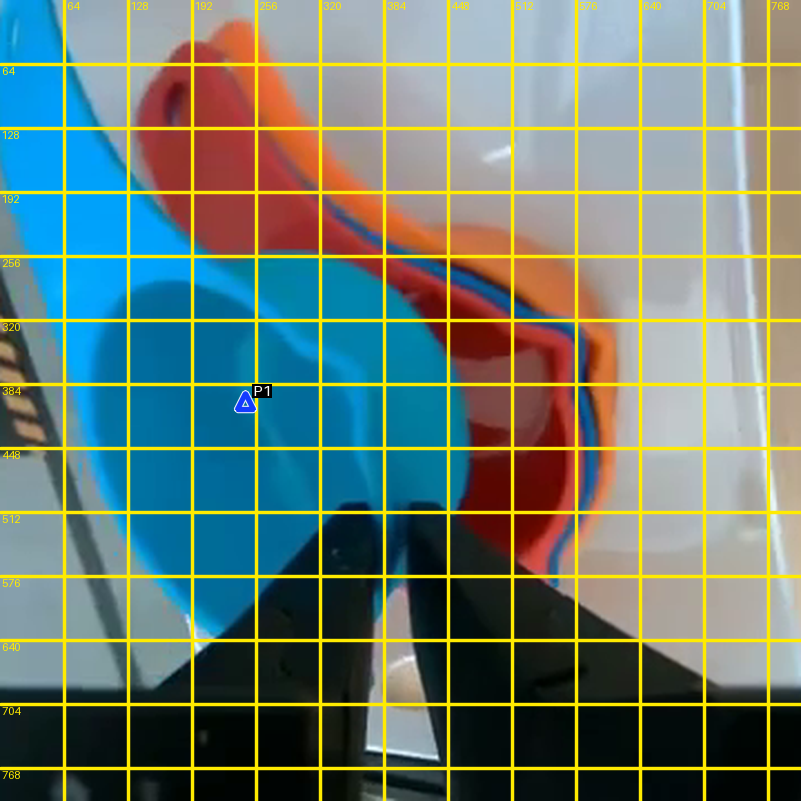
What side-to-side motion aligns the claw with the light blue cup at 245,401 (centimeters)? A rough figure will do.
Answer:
3 to the left
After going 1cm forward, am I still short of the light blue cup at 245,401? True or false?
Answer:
true
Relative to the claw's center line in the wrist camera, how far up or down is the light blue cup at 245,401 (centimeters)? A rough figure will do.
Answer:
1 up
